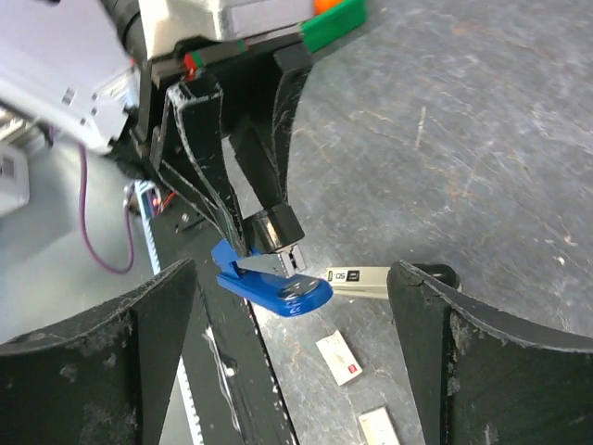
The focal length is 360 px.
- Find the depth of the point at (497, 263).
[A] 202 millimetres
[B] 99 millimetres
[C] 834 millimetres
[D] 410 millimetres
- [D]
- Is the distance from the camera to the stapler seen at (279, 290) greater than the distance to the point at (457, 418)?
[A] Yes
[B] No
- [A]
- Compared with the point at (240, 26), is the point at (571, 229) farther from the camera?
[A] Yes
[B] No
- [A]
- Measure the straight-line distance from the stapler seen at (279, 290) to the point at (571, 229).
[A] 356 millimetres
[B] 197 millimetres
- [A]
- From this vantage point, how far off is the point at (165, 49)?
[A] 512 millimetres
[B] 155 millimetres
[C] 282 millimetres
- [B]
- What's the camera's distance to the point at (129, 211)?
[A] 311 millimetres
[B] 614 millimetres
[C] 1214 millimetres
- [B]
- Determine the distance from the point at (497, 263) to the point at (165, 49).
[A] 635 millimetres
[B] 254 millimetres
[C] 402 millimetres
[D] 161 millimetres
- [C]
- How far is the point at (110, 95) from me, looking through this camera?
[A] 1165 millimetres
[B] 736 millimetres
- [B]
